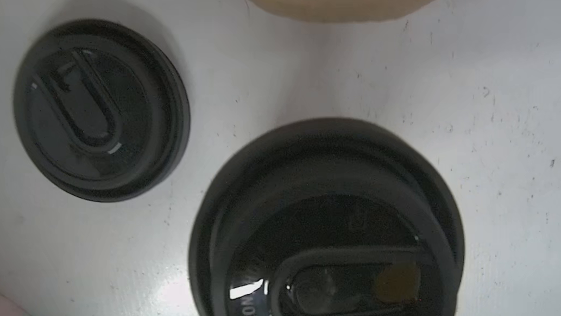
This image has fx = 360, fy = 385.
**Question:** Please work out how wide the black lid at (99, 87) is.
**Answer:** about 0.087 m

